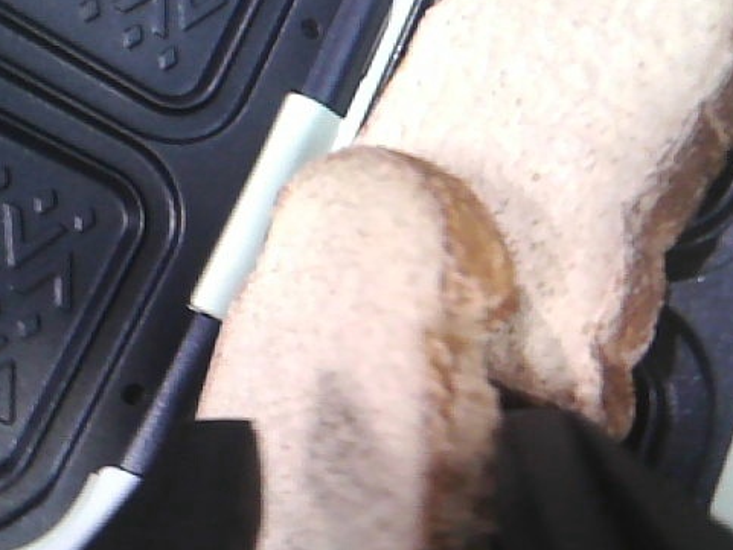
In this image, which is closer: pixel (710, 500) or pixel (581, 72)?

Pixel (710, 500).

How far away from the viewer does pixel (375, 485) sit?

13.4 centimeters.

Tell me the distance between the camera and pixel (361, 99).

24.7 centimeters.

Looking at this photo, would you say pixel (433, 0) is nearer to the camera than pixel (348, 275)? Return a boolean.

False

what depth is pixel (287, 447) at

15.5 centimeters.

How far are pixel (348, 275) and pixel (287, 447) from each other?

3.8 centimeters.

